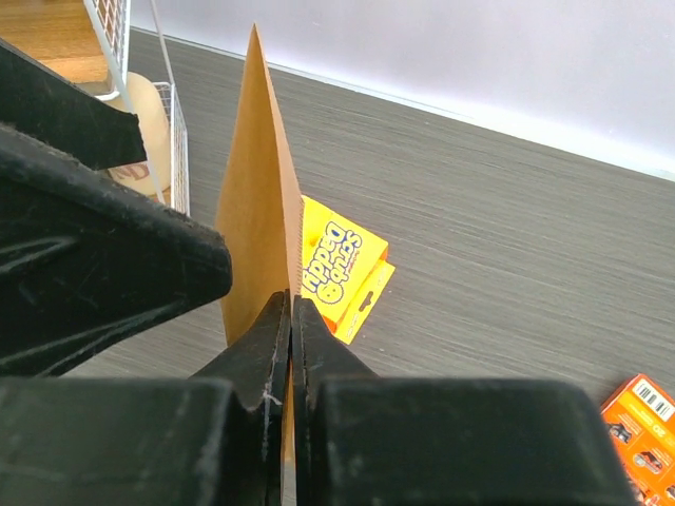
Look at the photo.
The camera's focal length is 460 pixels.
1. Of point x=273, y=339 and point x=509, y=201, which has the smaller depth? Reply in plain English.
Point x=273, y=339, by the look of it.
2. How far into the scene is point x=393, y=177, counting from the camera? Answer in inches. Roughly is fine. Reply in plain English.
Approximately 22 in.
3. how far away is point x=363, y=201 from the camera in this shot
Answer in inches. Roughly is fine. Reply in plain English.
Depth: 21 in.
4. How far is point x=509, y=201 to point x=400, y=323? Answer in inches. Roughly is fine. Reply in plain English.
About 8 in.
5. Between point x=572, y=102 and point x=400, y=323, which is further from where the shot was taken? Reply in plain English.
Looks like point x=572, y=102.
6. From the camera, how far is point x=570, y=324? Answer in inches. Roughly is fine. Reply in plain English.
20 in or so.
7. how far point x=273, y=339 from point x=570, y=324
Answer in inches. Roughly is fine. Reply in plain English.
Best guess: 19 in.
